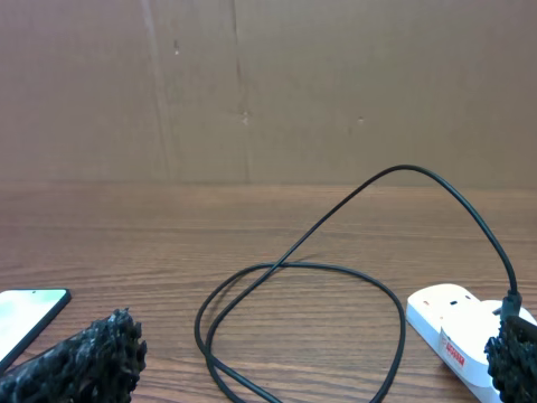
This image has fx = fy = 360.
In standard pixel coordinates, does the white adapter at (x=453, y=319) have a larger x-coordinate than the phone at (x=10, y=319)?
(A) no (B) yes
B
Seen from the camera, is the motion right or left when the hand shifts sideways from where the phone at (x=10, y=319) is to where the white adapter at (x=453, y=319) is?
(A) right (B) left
A
